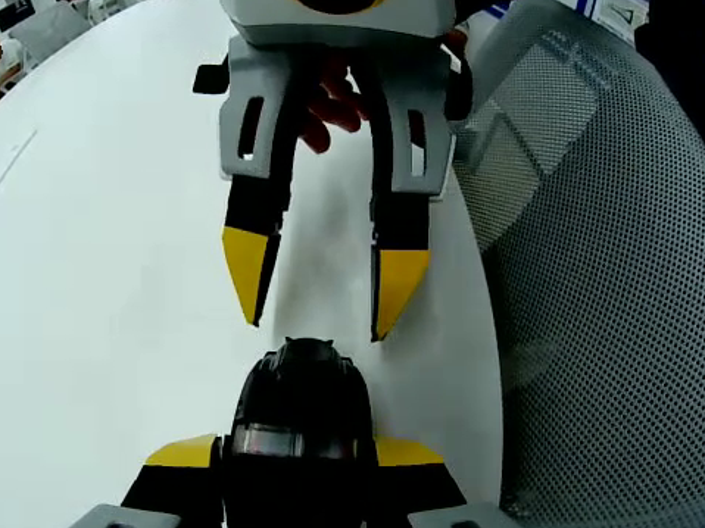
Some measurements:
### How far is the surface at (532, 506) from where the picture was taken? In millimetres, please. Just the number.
129

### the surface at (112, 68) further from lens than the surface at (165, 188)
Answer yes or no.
Yes.

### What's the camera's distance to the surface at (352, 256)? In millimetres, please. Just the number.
207

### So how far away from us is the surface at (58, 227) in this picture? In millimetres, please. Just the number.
188

